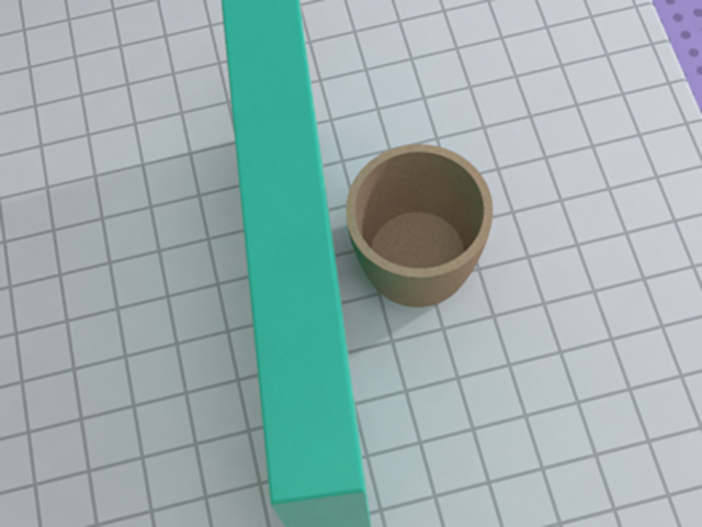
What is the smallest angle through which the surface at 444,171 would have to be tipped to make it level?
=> Approximately 86°.
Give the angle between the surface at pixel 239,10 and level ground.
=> Approximately 0°.
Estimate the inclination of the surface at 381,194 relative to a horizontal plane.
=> Approximately 83°.
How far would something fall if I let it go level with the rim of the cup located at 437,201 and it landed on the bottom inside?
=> Approximately 4.1 cm.
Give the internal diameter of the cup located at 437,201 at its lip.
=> Approximately 4.5 cm.
